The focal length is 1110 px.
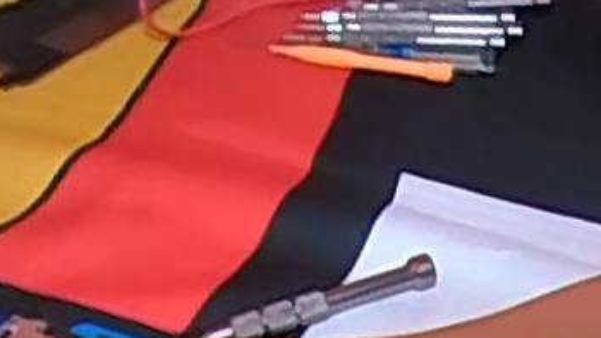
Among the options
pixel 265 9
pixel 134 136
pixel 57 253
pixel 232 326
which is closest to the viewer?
pixel 232 326

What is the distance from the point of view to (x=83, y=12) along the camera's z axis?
54.1 cm

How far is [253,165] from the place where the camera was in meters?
0.440

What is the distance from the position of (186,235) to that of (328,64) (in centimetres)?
12.2

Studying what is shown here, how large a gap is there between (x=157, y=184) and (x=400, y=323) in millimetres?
117

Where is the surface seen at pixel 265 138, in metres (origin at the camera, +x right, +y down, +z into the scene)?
(-0.014, -0.013, 0.455)

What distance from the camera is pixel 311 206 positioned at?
0.418 m

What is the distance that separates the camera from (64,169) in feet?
1.454

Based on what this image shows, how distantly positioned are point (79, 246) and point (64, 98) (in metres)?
0.092

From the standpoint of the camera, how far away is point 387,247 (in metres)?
0.401

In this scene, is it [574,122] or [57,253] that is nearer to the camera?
[57,253]

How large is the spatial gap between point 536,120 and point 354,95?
7.9 cm

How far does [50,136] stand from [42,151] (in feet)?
0.034

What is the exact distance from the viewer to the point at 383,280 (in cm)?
38.0

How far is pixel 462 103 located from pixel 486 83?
0.65 inches

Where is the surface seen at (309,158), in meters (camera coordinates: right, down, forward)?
(0.004, -0.004, 0.446)

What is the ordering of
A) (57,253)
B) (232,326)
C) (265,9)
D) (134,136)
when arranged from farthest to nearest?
(265,9), (134,136), (57,253), (232,326)

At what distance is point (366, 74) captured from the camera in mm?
486

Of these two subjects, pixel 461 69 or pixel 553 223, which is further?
pixel 461 69

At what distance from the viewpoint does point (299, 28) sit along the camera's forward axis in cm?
51.6

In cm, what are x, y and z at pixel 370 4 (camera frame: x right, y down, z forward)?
(3.3, -7.8, 53.0)

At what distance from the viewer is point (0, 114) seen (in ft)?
1.552

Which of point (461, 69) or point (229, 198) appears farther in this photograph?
point (461, 69)
